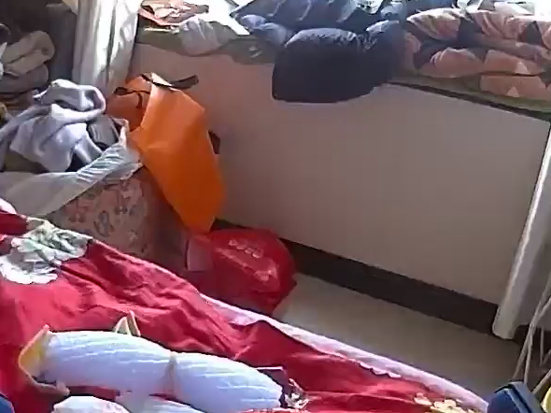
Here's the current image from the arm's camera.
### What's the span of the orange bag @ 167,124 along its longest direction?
48 cm.

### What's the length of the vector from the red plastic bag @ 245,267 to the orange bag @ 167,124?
45 cm.

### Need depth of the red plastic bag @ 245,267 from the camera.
161 cm.

